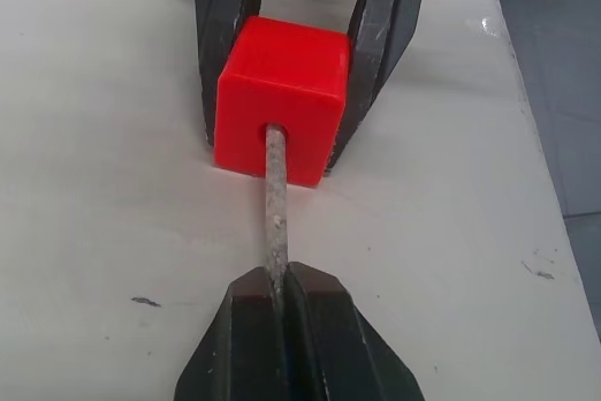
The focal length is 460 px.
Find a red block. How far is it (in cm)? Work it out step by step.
Pixel: (286, 73)
Endpoints: (218, 88), (341, 113)
Span in pixels = √((341 − 218)² + (113 − 88)²) = 126 px
Real span ≈ 2.9 cm
Distance from the camera = focal length × real span ÷ span in pixels = 460 × 2.9 ÷ 126 = 10.6 cm
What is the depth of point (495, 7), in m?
0.186
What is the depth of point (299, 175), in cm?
12.0
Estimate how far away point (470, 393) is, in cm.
9.6
